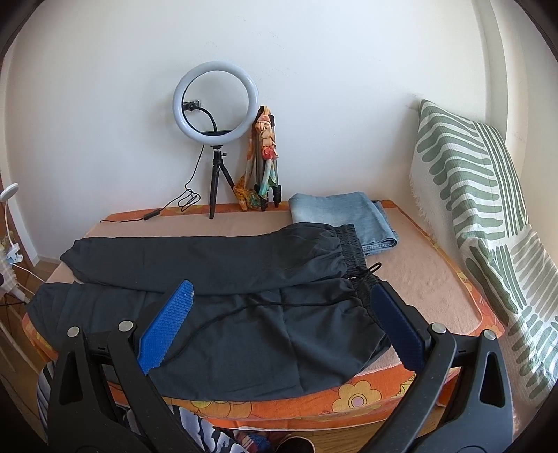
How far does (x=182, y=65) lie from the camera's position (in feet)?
1.658

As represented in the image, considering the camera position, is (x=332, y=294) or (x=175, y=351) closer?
(x=175, y=351)

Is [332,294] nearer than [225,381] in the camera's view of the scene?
No

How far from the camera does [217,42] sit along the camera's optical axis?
48.0 centimetres

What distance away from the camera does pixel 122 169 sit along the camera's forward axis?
652 millimetres

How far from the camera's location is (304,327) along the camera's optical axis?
310 millimetres

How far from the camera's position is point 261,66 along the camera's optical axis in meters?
0.537

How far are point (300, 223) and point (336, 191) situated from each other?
0.300 meters

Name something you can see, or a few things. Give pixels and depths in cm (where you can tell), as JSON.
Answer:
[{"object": "ring light", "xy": [216, 98]}, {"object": "counter", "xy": [419, 279], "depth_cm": 39.2}, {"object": "drawstring", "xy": [266, 304], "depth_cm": 35.2}]

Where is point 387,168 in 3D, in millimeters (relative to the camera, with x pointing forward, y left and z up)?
(718, -405, 192)

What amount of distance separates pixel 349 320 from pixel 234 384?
20.7 cm

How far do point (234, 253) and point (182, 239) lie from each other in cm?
17.1

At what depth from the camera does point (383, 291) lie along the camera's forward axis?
0.296 feet

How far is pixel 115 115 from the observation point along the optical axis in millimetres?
547

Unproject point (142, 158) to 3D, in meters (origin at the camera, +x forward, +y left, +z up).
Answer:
(0.642, 0.505, 0.226)

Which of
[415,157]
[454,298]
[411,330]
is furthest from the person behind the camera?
[415,157]

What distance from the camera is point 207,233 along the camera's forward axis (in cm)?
56.9

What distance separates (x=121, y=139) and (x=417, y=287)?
1014 millimetres
